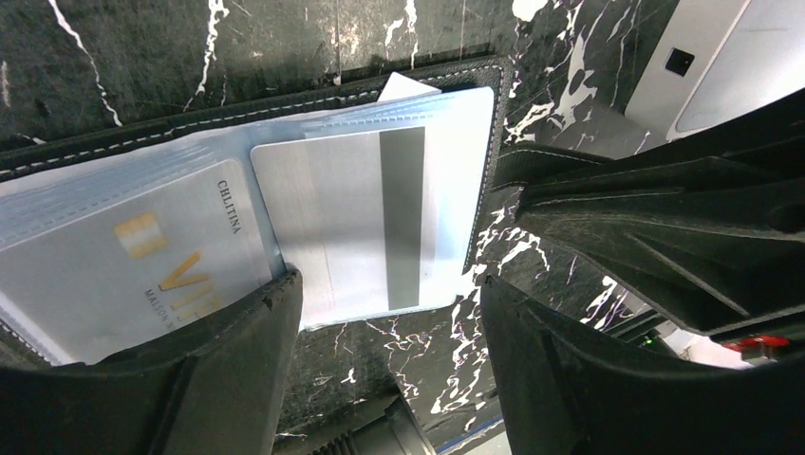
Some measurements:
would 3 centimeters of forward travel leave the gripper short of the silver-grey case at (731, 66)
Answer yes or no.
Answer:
Yes
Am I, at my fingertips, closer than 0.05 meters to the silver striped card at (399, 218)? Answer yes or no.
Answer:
Yes
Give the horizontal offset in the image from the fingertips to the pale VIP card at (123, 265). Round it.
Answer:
Approximately 3 inches left.
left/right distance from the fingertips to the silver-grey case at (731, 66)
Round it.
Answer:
That's 5 inches right.
